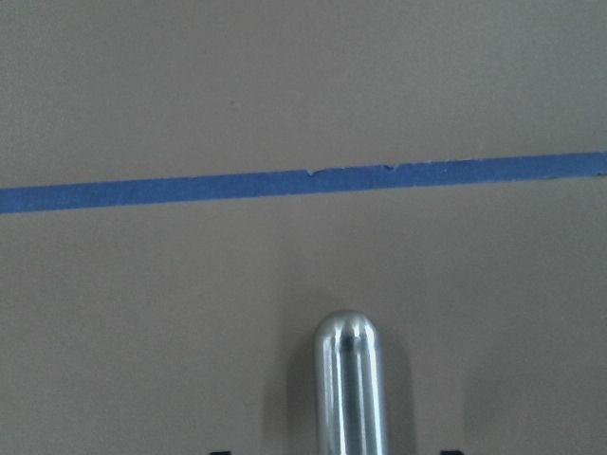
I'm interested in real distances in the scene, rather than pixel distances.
Operator: Say how far the spot at pixel [255, 118] is from the spot at pixel [278, 98].
Robot: roughly 0.013 metres
Operator: Please report the distance between the lens and the spot at pixel [278, 98].
Robot: roughly 0.177 metres
Operator: From the camera, how far is the spot at pixel [293, 289]?
Robot: roughly 0.171 metres
Operator: Looking at this photo, what's the depth of the spot at pixel [429, 295]?
Robot: roughly 0.172 metres
Operator: So how far away from us is the spot at pixel [596, 354] in this picture?
Robot: roughly 0.172 metres
